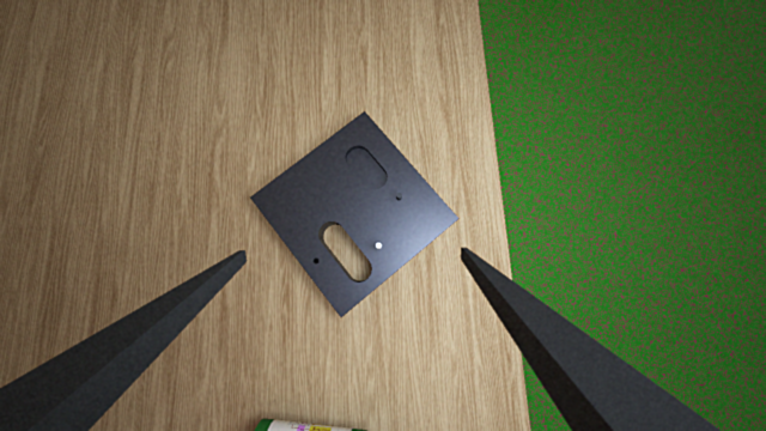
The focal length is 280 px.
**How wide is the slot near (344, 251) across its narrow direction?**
approximately 3.5 cm

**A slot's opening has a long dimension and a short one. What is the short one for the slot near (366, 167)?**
approximately 3.6 cm

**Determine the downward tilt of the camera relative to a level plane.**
approximately 80 deg

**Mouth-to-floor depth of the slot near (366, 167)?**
approximately 1.1 cm

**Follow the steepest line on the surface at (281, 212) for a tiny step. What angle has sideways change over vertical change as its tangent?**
approximately 90 deg

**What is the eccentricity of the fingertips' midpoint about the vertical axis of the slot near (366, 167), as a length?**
approximately 12.9 cm

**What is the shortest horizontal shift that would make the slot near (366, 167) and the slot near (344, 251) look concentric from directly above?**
approximately 12.0 cm

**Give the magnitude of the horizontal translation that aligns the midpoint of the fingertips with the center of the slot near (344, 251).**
approximately 3.9 cm

